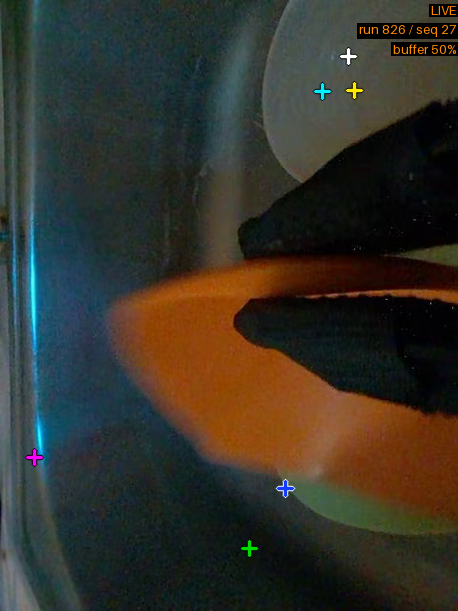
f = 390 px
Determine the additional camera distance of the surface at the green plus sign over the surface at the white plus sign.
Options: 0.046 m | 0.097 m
0.046 m

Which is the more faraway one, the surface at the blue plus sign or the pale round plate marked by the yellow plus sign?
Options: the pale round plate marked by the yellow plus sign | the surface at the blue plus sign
the surface at the blue plus sign

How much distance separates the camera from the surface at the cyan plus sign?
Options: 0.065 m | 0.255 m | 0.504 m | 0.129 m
0.255 m

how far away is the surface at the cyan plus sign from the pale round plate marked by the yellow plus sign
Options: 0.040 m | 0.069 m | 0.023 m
0.023 m

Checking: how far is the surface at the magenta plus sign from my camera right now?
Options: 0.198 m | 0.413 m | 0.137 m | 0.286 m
0.286 m

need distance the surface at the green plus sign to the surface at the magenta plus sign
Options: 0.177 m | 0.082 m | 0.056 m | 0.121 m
0.177 m

